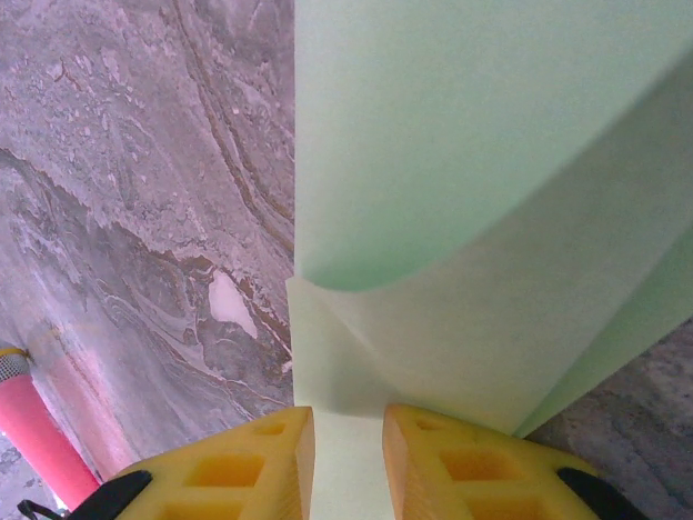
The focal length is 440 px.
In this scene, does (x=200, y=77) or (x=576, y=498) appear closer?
(x=576, y=498)

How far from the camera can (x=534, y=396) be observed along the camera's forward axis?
0.07 m

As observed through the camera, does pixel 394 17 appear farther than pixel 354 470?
No

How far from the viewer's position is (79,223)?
18.2 centimetres

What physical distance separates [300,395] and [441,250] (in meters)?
0.05

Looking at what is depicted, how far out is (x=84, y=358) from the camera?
0.25m

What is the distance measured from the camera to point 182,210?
12.3cm

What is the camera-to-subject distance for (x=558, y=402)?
2.62 inches

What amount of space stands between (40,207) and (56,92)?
0.08 meters

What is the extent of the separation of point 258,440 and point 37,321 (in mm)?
304

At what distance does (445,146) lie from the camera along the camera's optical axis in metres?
0.07

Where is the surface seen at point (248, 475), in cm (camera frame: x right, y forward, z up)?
(-1.6, 7.1, -3.5)

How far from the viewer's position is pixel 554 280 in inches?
2.38

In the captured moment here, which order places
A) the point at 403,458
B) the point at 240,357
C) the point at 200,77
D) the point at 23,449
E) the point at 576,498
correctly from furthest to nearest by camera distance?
the point at 23,449 > the point at 240,357 > the point at 200,77 > the point at 403,458 > the point at 576,498

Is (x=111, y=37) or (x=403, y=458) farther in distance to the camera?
(x=111, y=37)

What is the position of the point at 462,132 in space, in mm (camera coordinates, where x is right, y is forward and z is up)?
(17, 62, 18)

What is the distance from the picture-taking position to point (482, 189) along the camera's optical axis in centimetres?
6.3

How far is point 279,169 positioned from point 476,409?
0.06m

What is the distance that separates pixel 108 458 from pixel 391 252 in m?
0.31

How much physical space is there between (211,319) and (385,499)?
71 mm

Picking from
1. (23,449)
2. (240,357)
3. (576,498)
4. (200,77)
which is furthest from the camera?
(23,449)

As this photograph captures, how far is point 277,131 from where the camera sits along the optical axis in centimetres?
8.8

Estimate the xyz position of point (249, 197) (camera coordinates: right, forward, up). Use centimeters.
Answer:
(-2.3, 10.1, 1.5)
